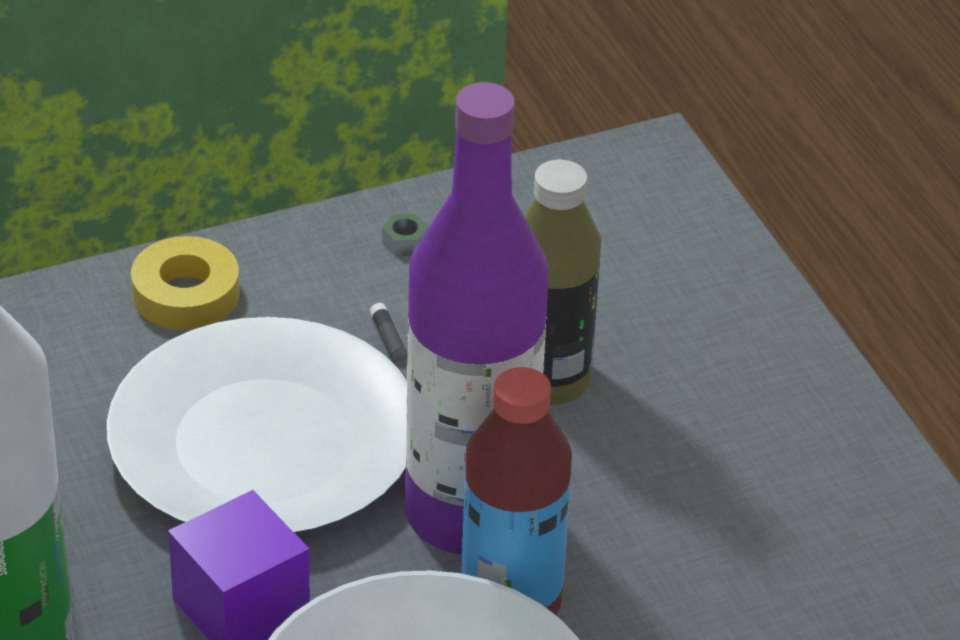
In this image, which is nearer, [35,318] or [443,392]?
[443,392]

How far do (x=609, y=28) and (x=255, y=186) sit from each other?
1203 millimetres

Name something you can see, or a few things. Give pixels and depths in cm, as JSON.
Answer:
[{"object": "battery", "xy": [388, 332], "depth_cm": 180.8}, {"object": "bottle", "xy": [568, 275], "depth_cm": 171.0}]

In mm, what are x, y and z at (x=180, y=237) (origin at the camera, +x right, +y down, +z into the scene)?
(-190, -52, 1856)

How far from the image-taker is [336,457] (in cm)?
173.5

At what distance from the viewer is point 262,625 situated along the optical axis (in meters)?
1.622

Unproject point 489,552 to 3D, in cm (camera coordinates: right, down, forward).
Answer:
(0.5, 12.7, 160.2)

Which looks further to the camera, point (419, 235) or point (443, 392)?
point (419, 235)

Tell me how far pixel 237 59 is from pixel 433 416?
670 millimetres

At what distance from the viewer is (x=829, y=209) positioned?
10.525 ft

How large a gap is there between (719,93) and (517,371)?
1836 mm

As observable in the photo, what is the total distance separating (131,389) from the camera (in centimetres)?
175.4

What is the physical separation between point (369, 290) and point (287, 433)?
5.59 inches

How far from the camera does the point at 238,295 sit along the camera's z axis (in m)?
1.840

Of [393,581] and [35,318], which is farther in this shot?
[35,318]

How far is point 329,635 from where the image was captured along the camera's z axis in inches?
62.93

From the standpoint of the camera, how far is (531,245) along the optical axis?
156.9cm

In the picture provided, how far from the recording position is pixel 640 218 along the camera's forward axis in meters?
1.912
